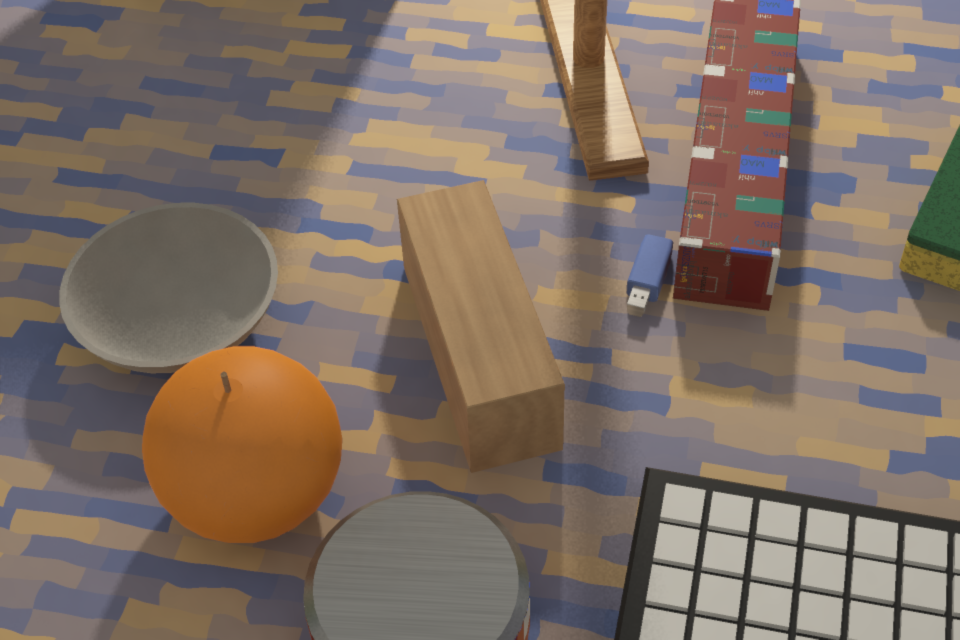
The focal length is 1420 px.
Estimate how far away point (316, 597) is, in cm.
52.9
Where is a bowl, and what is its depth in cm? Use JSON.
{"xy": [168, 286], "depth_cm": 67.0}
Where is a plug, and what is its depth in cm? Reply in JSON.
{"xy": [648, 273], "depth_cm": 65.6}
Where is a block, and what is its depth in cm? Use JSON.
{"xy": [481, 327], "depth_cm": 59.2}
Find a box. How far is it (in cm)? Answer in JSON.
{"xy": [740, 156], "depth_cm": 66.5}
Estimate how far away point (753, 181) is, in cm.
65.4
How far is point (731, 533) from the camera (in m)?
0.565
